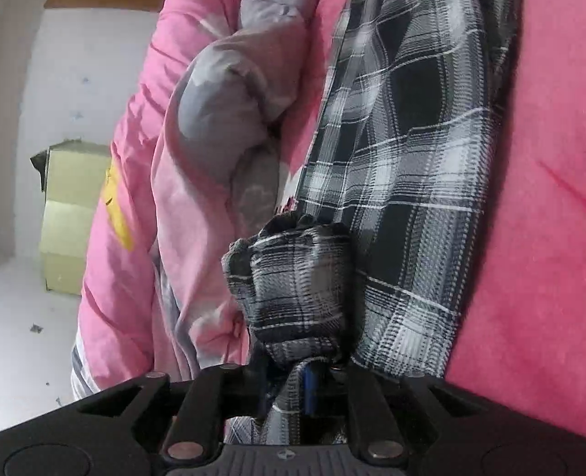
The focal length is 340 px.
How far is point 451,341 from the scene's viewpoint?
0.093 m

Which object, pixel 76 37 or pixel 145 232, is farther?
pixel 76 37

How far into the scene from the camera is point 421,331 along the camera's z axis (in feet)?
0.340

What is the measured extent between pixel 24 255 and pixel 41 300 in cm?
70.8

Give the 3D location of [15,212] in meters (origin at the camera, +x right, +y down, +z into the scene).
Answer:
(-2.324, -0.278, 2.180)

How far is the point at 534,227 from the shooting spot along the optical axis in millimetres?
74

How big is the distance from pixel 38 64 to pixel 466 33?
9.625ft

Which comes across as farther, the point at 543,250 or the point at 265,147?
the point at 265,147

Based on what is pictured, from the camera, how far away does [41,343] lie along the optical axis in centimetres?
162.4

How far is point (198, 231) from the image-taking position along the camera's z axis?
385 millimetres

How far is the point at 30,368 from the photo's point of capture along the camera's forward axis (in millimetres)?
1423

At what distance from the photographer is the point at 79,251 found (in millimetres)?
1982

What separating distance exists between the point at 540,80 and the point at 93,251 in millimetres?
547

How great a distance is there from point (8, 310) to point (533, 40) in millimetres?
2692

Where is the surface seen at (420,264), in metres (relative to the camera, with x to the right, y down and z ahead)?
(0.043, 0.008, 0.111)

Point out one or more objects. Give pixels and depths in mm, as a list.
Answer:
- pink sheet (564,213): 64 mm

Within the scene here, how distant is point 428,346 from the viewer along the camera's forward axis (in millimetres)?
100

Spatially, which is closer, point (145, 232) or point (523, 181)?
point (523, 181)
